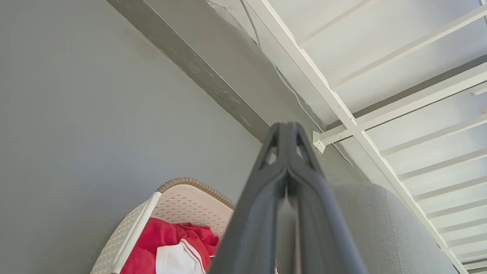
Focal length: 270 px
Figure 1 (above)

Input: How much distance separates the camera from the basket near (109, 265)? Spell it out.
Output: Three hundred forty-two millimetres
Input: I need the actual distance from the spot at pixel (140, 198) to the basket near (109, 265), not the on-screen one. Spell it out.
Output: One hundred sixty-nine millimetres
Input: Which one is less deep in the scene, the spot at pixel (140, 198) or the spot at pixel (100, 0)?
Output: The spot at pixel (140, 198)
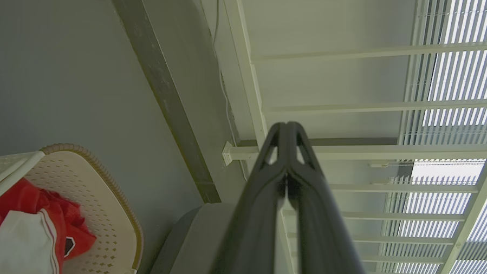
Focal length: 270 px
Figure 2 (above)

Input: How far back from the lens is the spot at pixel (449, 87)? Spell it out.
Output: Seven hundred eighty-eight millimetres
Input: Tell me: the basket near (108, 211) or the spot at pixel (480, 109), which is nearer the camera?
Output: The basket near (108, 211)
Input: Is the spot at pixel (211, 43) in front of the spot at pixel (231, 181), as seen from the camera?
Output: Yes
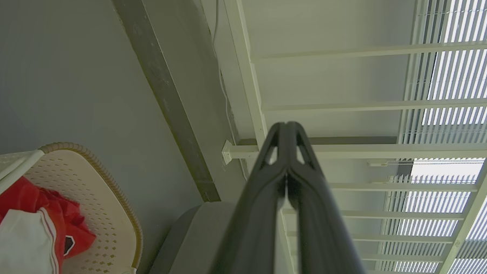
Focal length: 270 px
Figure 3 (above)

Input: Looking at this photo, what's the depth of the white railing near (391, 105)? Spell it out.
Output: Seven hundred thirty-eight millimetres
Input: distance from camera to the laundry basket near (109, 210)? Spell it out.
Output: Four hundred seventy-three millimetres
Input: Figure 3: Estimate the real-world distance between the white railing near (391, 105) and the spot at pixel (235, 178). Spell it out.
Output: Six hundred sixty millimetres
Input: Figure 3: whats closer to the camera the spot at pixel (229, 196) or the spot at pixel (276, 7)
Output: The spot at pixel (276, 7)
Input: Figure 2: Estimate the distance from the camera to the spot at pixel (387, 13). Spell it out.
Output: Seven hundred seventy-seven millimetres
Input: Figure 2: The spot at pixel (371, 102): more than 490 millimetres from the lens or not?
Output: Yes
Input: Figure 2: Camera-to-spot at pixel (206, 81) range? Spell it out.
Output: Eight hundred seventy-three millimetres
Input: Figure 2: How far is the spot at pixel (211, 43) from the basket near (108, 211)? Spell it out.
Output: Six hundred thirty-one millimetres
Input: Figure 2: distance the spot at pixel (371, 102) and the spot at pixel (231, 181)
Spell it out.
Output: Six hundred thirty-nine millimetres
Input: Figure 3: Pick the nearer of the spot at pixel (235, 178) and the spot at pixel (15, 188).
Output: The spot at pixel (15, 188)
